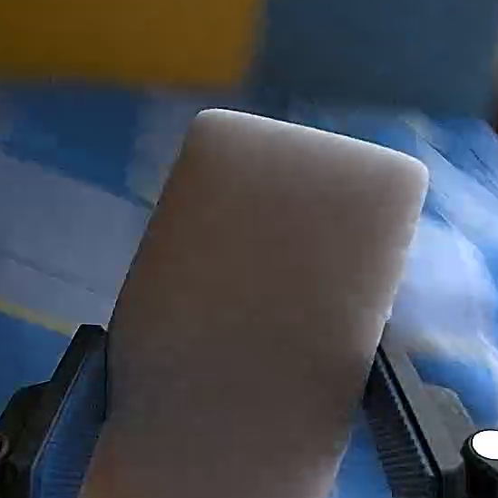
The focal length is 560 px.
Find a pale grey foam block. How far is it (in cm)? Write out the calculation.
Location: (253, 308)
Edge pixels: (119, 298), (365, 378)
Size in pixels = √((365 − 119)² + (378 − 298)²) = 259 px
Real size ≈ 5.3 cm
Depth = focal length × real size ÷ size in pixels = 560 × 5.3 ÷ 259 = 11.5 cm
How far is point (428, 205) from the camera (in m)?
0.57
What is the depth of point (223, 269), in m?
0.11
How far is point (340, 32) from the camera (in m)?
0.68
